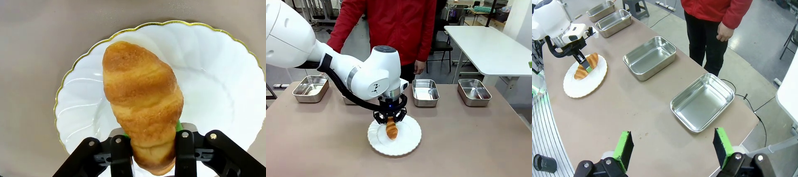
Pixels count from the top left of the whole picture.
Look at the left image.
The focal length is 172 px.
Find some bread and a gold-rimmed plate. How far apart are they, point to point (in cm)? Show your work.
Bread: pixel (143, 99), depth ≈ 10.4 cm
Gold-rimmed plate: pixel (221, 80), depth ≈ 13.9 cm
Difference in the image plane ≈ 7.0 cm
Depth difference = 13.9 − 10.4 = 3.5 cm
Straight-line distance = √(difference in the image plane² + depth difference²) = √(7.0² + 3.5²) = 7.8 cm
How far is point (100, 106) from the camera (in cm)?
15.4
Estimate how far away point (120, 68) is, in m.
0.102
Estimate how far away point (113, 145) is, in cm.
9.6
